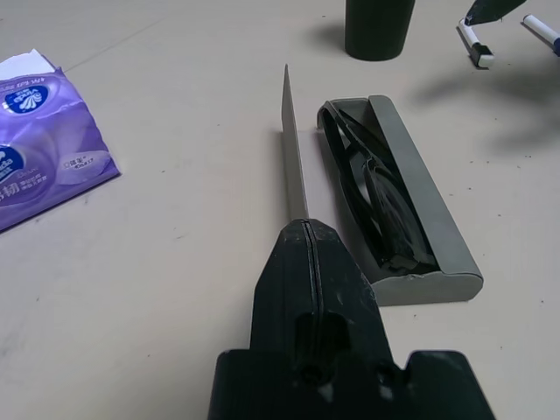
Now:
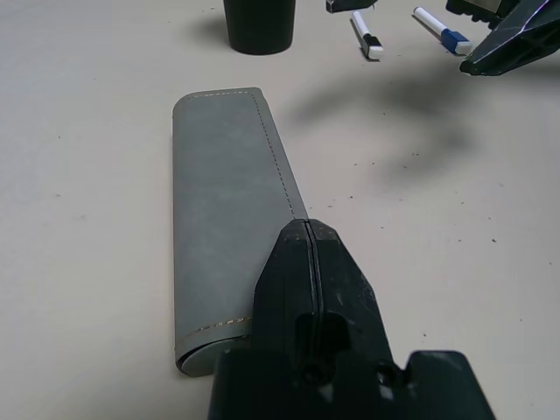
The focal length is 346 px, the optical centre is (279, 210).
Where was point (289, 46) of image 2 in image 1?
[399, 53]
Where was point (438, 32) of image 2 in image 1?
[551, 41]
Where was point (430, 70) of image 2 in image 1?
[542, 79]
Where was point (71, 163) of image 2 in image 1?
[228, 145]
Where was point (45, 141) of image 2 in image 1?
[204, 126]
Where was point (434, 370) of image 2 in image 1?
on the gripper
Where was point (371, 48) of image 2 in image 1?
[482, 57]
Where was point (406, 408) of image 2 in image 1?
on the gripper
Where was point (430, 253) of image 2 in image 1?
[544, 240]
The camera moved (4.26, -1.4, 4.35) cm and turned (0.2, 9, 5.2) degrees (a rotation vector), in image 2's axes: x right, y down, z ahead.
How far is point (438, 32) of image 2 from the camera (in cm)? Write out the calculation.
Match in image 1: (551, 41)
Lens distortion: small
Corrected for the turn = (551, 41) rotated by (-0.2, -9, -5.2) degrees = (458, 39)
Shift in x = 458 - 438 = 20 px
Pixels from centre = 458 - 279 = 179 px
Depth = (focal length * move right - pixels from centre * move ahead) / shift = (346 * 4.26 - 179 * 4.35) / 20 = (1473.96 - 778.65) / 20 = 695.31 / 20 = 34.8 cm
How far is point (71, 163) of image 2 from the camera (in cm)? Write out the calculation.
Match in image 1: (228, 145)
Lens distortion: small
Corrected for the turn = (228, 145) rotated by (-0.2, -9, -5.2) degrees = (165, 151)
Shift in x = 165 - 71 = 94 px
Pixels from centre = 165 - 279 = -114 px
Depth = (focal length * move right - pixels from centre * move ahead) / shift = (346 * 4.26 - (-114) * 4.35) / 94 = (1473.96 - (-495.9)) / 94 = 1969.86 / 94 = 21.0 cm
